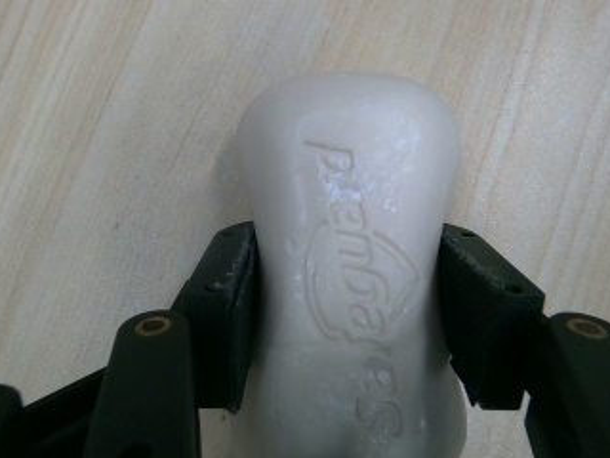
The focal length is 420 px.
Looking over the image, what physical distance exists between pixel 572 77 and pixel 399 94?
7.0 centimetres

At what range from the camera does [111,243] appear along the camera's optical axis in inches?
4.49

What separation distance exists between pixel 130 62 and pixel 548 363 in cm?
12.3

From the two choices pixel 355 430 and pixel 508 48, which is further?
pixel 508 48

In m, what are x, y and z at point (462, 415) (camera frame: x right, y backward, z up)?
(0.030, -0.079, -0.036)

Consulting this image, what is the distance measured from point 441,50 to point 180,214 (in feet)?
0.285

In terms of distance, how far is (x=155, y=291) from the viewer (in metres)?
0.113

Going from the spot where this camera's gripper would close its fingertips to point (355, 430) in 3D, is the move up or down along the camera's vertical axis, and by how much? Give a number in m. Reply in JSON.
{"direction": "down", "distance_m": 0.026}

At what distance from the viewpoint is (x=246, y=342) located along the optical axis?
77 millimetres

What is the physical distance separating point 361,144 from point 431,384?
45mm

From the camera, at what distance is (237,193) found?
0.114 metres

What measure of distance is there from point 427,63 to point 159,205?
3.36 inches

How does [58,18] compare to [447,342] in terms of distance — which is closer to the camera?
[447,342]

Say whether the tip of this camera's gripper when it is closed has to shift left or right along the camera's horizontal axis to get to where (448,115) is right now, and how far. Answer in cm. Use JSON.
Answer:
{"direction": "right", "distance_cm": 1.9}

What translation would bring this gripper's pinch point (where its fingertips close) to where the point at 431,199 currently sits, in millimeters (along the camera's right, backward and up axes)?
(14, 34, 13)

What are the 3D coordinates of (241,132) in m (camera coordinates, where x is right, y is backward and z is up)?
(-0.013, -0.086, 0.020)

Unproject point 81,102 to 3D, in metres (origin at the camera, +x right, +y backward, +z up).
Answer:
(-0.063, -0.117, 0.036)

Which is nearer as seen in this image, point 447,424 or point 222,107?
point 447,424

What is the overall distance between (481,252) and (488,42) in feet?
0.234

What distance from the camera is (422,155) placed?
7.7 cm

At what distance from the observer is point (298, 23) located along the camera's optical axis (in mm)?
118

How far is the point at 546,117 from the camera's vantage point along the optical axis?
0.115 metres

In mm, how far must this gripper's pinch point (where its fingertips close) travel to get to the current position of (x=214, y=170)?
43

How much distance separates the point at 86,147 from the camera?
0.116 meters

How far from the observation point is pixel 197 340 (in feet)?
0.227
